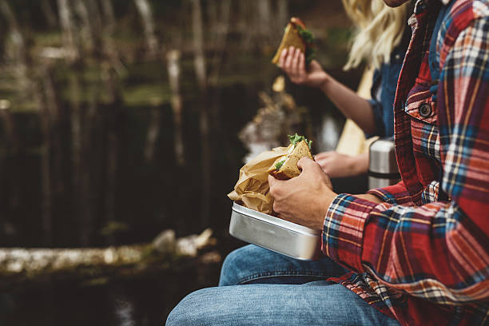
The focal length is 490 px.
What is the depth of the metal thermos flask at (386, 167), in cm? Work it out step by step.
Opposite edges: (382, 139), (384, 187)
True size ≈ 16.2 cm
Size in pixels = √((384 - 382)² + (187 - 139)²) = 48 px
Distance from the camera = focal length × true size / size in pixels = 490 × 16.2 / 48 = 165.4 cm
